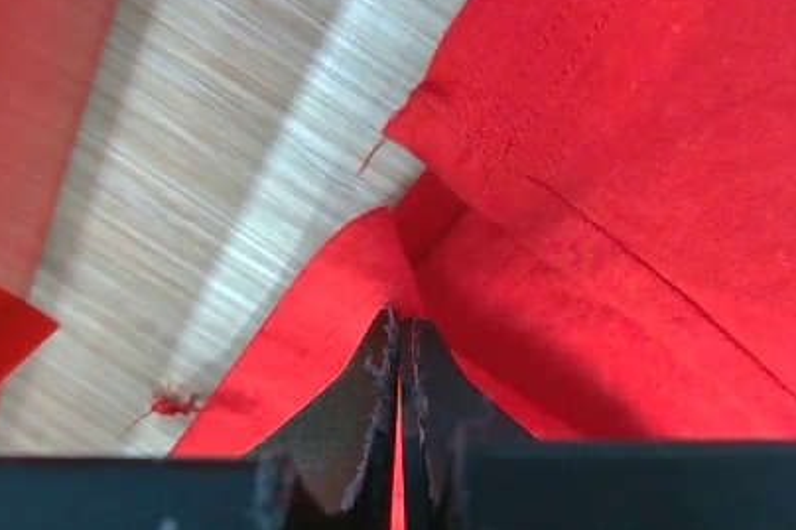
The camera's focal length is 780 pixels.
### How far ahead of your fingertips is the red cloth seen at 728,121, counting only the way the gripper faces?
Around 20 millimeters forward.

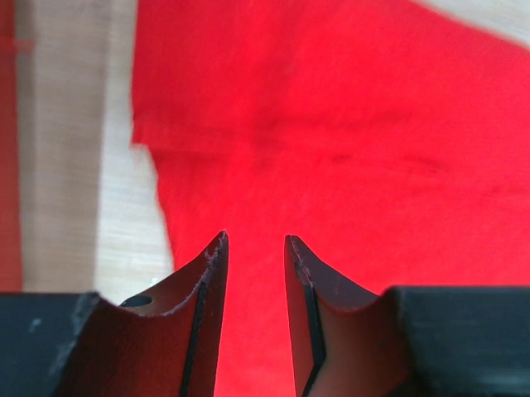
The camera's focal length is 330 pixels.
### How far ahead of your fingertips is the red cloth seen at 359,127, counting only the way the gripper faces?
Around 79 millimeters forward.

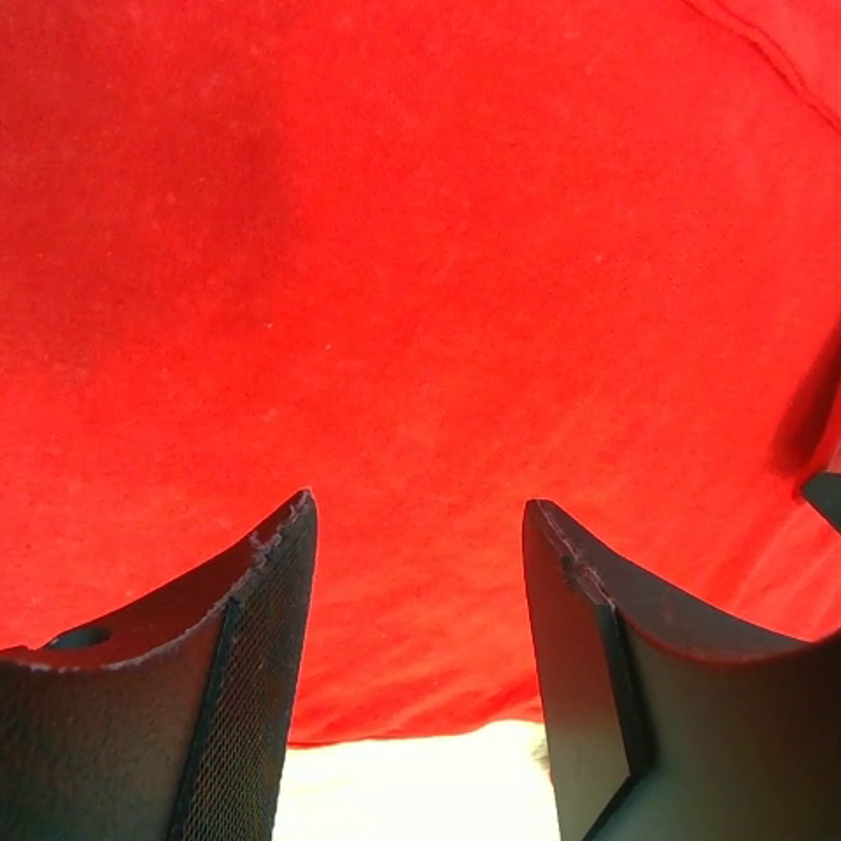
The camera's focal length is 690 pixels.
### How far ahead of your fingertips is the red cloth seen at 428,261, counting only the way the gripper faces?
Around 78 millimeters forward.

